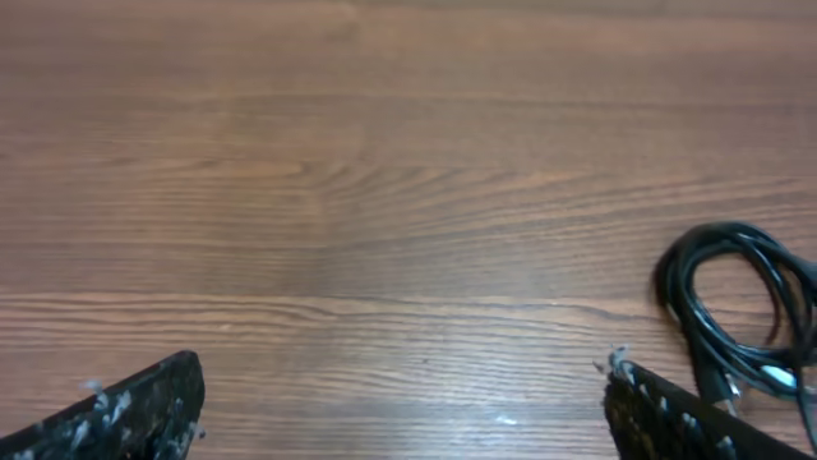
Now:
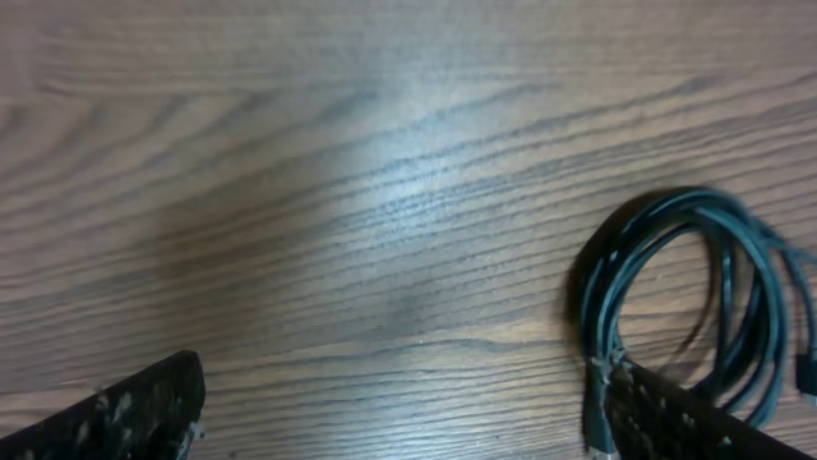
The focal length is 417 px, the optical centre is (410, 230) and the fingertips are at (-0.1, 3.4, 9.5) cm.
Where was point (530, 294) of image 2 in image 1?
[628, 283]
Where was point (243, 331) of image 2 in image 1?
[439, 280]
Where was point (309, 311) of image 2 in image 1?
[480, 273]
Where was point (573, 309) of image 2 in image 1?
[662, 298]
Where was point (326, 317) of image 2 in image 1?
[490, 279]
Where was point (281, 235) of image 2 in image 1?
[465, 231]
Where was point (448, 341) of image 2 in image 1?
[574, 306]
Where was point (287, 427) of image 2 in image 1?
[462, 348]
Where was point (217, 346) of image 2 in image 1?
[423, 287]
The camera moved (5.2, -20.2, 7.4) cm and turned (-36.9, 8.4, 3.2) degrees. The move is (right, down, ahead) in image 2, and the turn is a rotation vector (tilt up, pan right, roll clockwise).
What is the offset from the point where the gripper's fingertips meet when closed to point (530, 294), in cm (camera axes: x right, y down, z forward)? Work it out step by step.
Match in image 1: (628, 283)
Lens distortion: small
Without the rotation = (628, 283) rotated by (36.9, -8.4, -3.2) degrees = (573, -14)
Parallax in y = -14 - 294 = -308 px
Pixels from centre = -14 - 230 = -244 px
Depth = (focal length × move down - pixels from centre × move ahead) / parallax = (417 × (-20.2) - (-244) × 7.4) / (-308) = (-8423.4 - (-1805.6)) / (-308) = -6617.8 / (-308) = 21.5 cm
Right of the camera = (x - centre x) × depth / focal length = (530 - 410) × 21.5 / 417 = 6.2 cm
Down from the camera = (y - centre y) × depth / focal length = (294 - 230) × 21.5 / 417 = 3.3 cm
From the fingertips = (right, down, depth) - fingertips = (6.2, 3.3, 21.5) - (-0.1, 3.4, 9.5) = (6.3, -0.1, 12.0) cm
Between the fingers? no
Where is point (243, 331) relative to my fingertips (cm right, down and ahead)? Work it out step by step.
Match in image 1: (439, 280)
Lens distortion: small
Without the rotation = (439, 280) rotated by (36.9, -8.4, -3.2) degrees = (370, -12)
Parallax in y = -12 - 331 = -343 px
Pixels from centre = -12 - 230 = -242 px
Depth = (focal length × move down - pixels from centre × move ahead) / parallax = (417 × (-20.2) - (-242) × 7.4) / (-343) = (-8423.4 - (-1790.8)) / (-343) = -6632.6 / (-343) = 19.3 cm
Right of the camera = (x - centre x) × depth / focal length = (243 - 410) × 19.3 / 417 = -7.7 cm
Down from the camera = (y - centre y) × depth / focal length = (331 - 230) × 19.3 / 417 = 4.7 cm
From the fingertips = (right, down, depth) - fingertips = (-7.7, 4.7, 19.3) - (-0.1, 3.4, 9.5) = (-7.6, 1.3, 9.8) cm
Between the fingers? no
